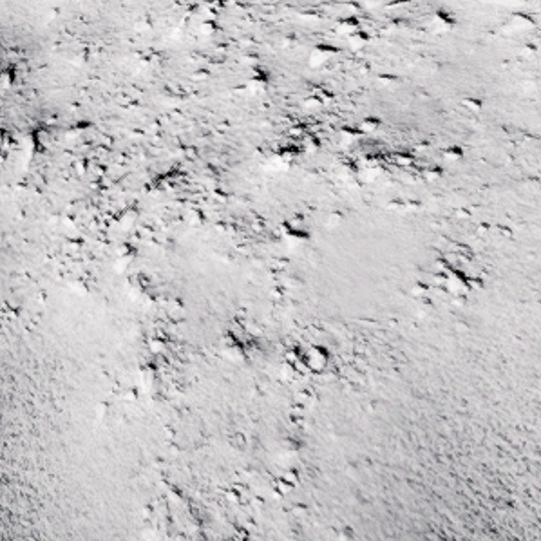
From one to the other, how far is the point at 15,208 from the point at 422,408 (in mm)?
1562

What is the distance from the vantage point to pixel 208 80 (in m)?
2.08

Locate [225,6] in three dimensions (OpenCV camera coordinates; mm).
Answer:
(-187, -1040, 2218)

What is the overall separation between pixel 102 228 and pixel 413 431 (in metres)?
1.15

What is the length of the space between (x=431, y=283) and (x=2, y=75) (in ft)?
6.75

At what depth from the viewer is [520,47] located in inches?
71.9

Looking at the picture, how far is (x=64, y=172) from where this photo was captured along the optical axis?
2089 millimetres

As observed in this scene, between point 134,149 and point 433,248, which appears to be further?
point 134,149

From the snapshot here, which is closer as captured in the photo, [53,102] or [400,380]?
[400,380]

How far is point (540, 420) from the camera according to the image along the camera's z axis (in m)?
1.41

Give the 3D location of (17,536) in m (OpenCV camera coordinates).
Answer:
(-0.72, 0.75, 1.57)

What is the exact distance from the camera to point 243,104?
1.99 m

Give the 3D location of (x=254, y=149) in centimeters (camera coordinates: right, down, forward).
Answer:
(-6, -40, 190)

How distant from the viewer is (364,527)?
55.0 inches

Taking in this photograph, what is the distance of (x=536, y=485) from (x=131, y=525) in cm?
96

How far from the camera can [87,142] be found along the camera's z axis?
2122mm

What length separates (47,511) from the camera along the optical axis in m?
1.58

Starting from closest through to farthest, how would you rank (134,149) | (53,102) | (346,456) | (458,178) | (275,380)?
(346,456), (275,380), (458,178), (134,149), (53,102)

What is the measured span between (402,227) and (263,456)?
2.36 feet

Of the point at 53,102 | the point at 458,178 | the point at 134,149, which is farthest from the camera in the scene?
the point at 53,102

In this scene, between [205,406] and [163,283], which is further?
[163,283]

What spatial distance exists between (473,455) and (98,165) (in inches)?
58.7

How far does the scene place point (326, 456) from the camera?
4.83 feet
